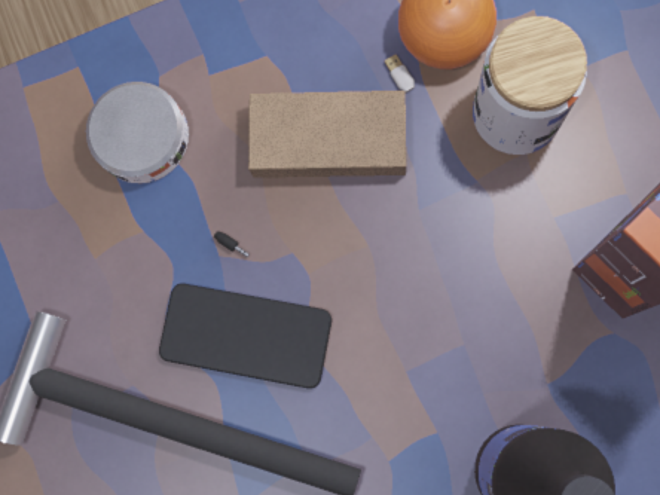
Query: What is the direct line distance between the jar seen at [528, 83] and the box seen at [327, 134] in mm? Leave out the unit.
Result: 188
Query: What is the direct line distance between the bottle seen at [547, 485] and the phone seen at [246, 335] in mm? Leave out the unit.
Result: 339
Query: What is the direct line distance between the point at [104, 12] and the point at [98, 98] in mm? Leave out the unit.
Result: 917
Query: What is the direct line distance between the point at [36, 361] and the point at [605, 86] in mm? Leave out the unit.
Result: 543
Query: What is the direct line distance between the point at [534, 143] and the point at [30, 431] in mm? Leave out the unit.
Result: 491
Query: How far does the camera sit from the jar seen at [528, 83] in mm? Leave out the unit.
Result: 767
Query: the depth at the phone seen at [246, 335] in mm? Leave out the unit.
Result: 884
Query: camera to the bottle seen at [547, 485] distance pls
In mm, please. Leave out the unit.
Result: 618
